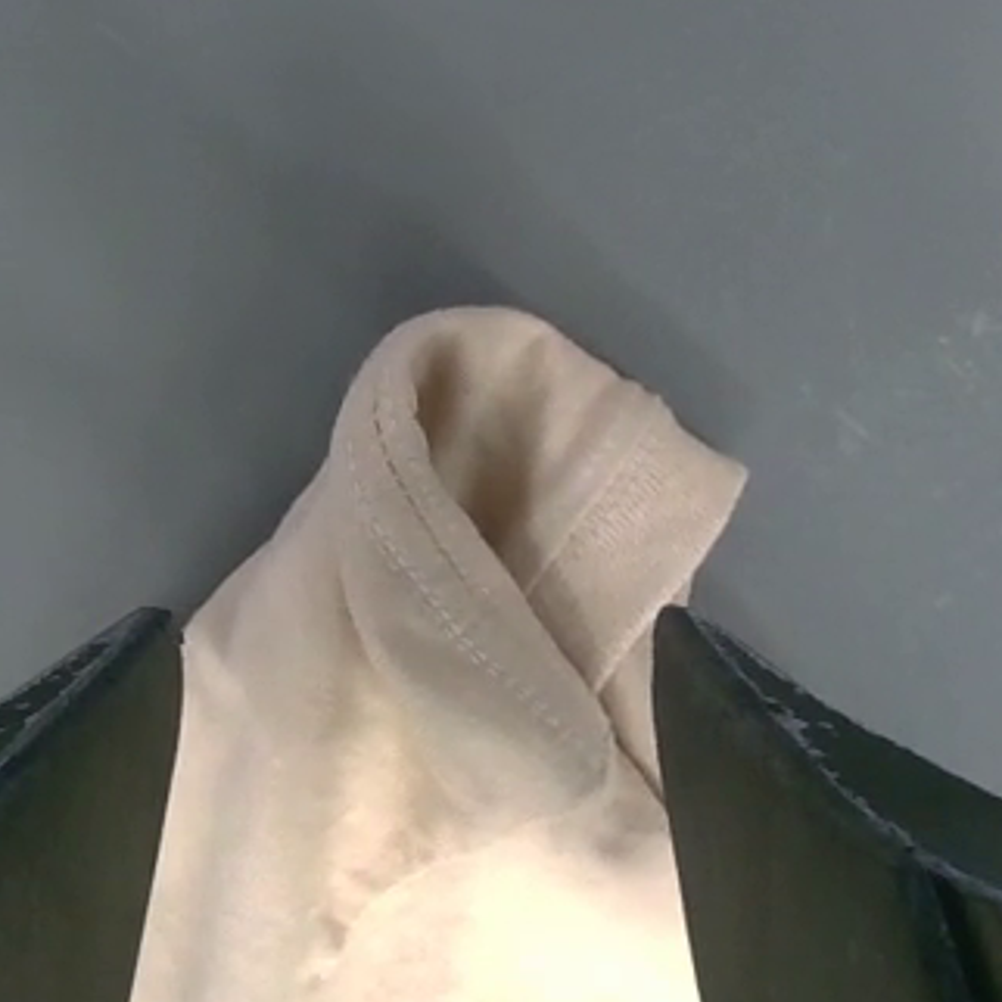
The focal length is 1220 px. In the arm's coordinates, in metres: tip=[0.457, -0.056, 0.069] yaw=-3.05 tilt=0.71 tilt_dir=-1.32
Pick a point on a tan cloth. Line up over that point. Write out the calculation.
Tan cloth: pixel (415, 987)
Spot straight below the gripper: (429, 601)
Gap right in the image ≈ -0.006 m
Gap up in the image ≈ -0.074 m
Image right, in the arm's axes = (cos(yaw), sin(yaw)) = (cos(-3.05), sin(-3.05)) = (-0.996, -0.091)
Image up, in the arm's axes = (-sin(yaw), cos(yaw)) = (0.091, -0.996)
Move = gap right × image right + gap up × image up = -0.006 × (-0.996, -0.091) + (-0.074) × (0.091, -0.996) = (-0.001, 0.074) m
New position = tip + move = (0.457, -0.056) + (-0.001, 0.074) = (0.456, 0.018) m
Distance to move = √((-0.001)² + 0.074²) = 0.074 m
Lined up to begin with (within 0.02 m)? 0.074 ≥ 0.02, so no
